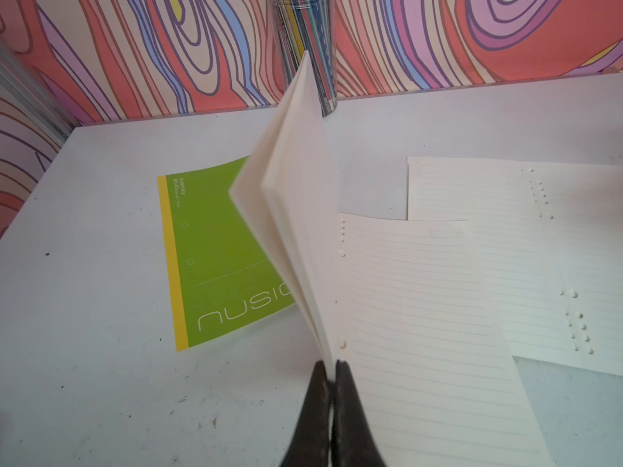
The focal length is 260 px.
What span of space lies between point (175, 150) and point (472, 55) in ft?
1.639

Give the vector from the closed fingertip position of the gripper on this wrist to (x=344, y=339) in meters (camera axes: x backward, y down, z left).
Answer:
(-0.145, 0.042, -0.025)

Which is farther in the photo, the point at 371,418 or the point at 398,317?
the point at 398,317

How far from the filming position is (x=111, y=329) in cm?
27.2

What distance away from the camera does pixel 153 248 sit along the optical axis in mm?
317

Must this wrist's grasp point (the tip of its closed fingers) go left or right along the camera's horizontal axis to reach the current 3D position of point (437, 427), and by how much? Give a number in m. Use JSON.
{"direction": "right", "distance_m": 0.092}

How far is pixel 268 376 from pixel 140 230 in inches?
9.11

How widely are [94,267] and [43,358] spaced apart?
88 mm

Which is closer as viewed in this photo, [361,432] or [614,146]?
[361,432]

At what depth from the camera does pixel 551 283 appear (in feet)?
0.788

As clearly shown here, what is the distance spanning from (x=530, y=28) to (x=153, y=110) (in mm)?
650

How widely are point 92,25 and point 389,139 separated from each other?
464 millimetres

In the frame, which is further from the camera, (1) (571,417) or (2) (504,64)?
(2) (504,64)

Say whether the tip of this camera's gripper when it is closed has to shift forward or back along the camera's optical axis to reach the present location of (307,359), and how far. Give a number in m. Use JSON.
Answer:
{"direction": "forward", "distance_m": 0.140}

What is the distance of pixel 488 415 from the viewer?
19.8 cm

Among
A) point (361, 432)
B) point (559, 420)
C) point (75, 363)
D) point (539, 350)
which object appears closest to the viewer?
point (361, 432)

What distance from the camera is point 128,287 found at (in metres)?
0.295

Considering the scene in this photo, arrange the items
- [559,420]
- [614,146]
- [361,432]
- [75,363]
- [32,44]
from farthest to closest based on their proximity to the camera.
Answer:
1. [32,44]
2. [614,146]
3. [75,363]
4. [559,420]
5. [361,432]

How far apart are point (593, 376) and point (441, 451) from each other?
0.462 feet

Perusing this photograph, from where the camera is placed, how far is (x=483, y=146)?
344mm

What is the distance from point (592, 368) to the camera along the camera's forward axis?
20.3 centimetres

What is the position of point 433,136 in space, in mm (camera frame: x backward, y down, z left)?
(-364, -131, -177)

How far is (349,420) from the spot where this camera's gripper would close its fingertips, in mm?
29

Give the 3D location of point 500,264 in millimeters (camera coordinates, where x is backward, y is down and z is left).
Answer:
(-256, 29, -195)

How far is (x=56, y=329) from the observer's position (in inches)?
11.01

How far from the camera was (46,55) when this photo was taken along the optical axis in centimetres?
43.2

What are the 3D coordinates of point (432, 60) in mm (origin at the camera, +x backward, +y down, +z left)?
(-421, -271, -203)
